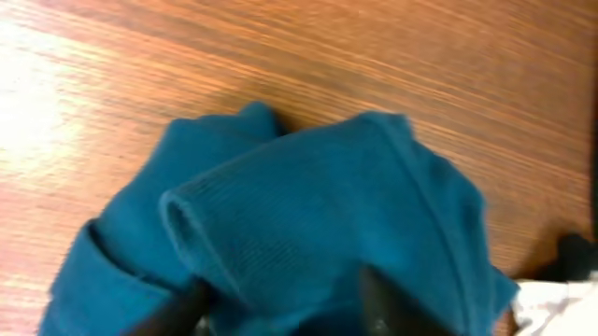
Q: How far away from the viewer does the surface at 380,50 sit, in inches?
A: 7.2 inches.
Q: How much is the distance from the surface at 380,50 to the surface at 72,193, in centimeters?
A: 19.0 centimeters.
